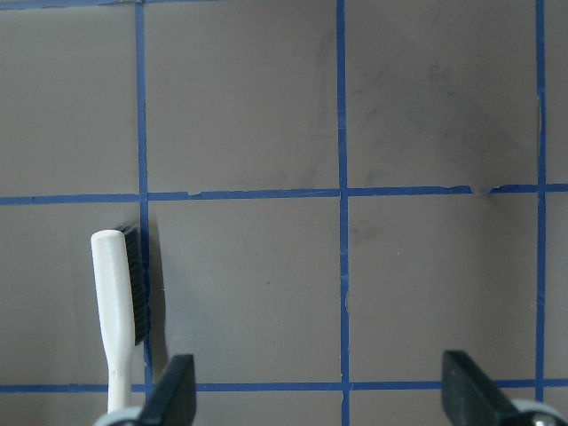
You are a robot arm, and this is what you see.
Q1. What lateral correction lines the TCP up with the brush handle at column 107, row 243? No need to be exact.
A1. Should be 21 cm to the left.

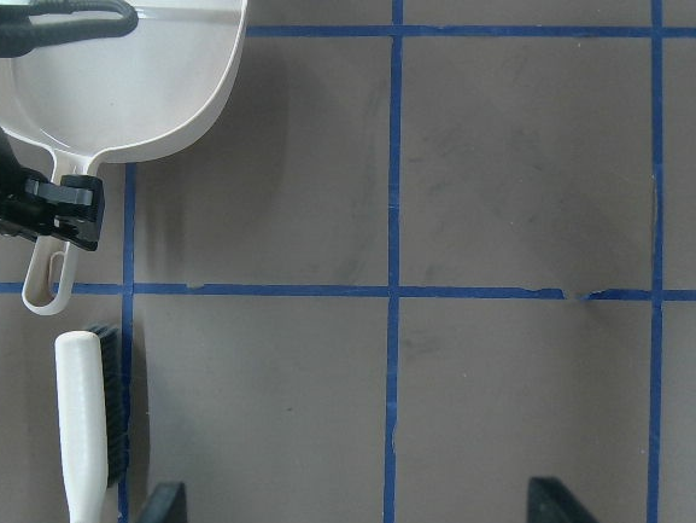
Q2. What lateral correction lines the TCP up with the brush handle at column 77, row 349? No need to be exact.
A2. Should be 21 cm to the left.

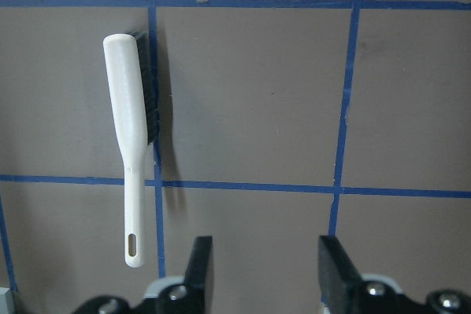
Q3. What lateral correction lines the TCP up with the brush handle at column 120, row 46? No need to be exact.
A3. Should be 14 cm to the left.

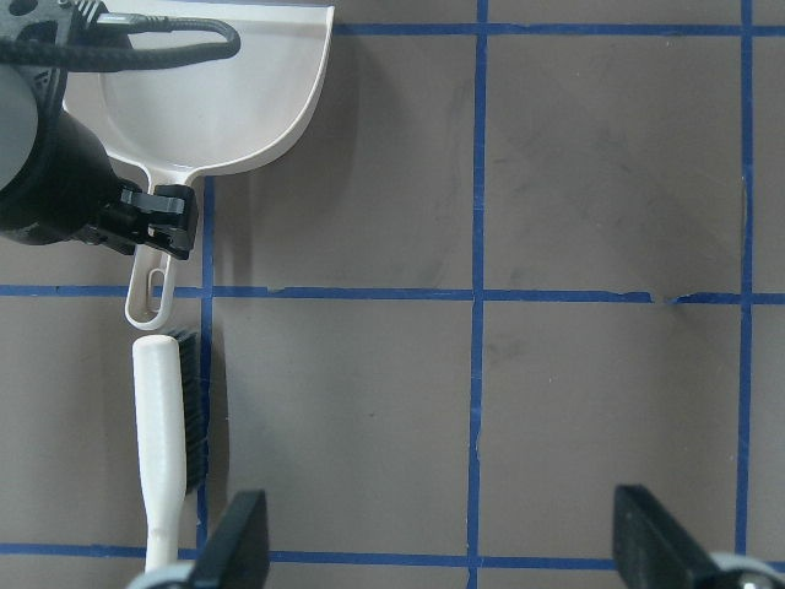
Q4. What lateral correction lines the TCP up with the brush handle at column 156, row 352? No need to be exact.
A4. Should be 21 cm to the left.

